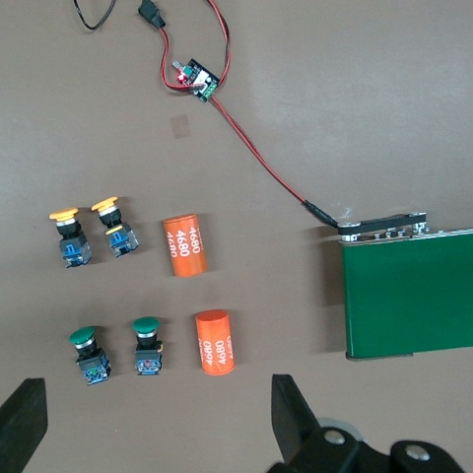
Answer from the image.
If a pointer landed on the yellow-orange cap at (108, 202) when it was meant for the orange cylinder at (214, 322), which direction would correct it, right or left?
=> right
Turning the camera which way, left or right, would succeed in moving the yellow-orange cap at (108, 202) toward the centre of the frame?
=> left
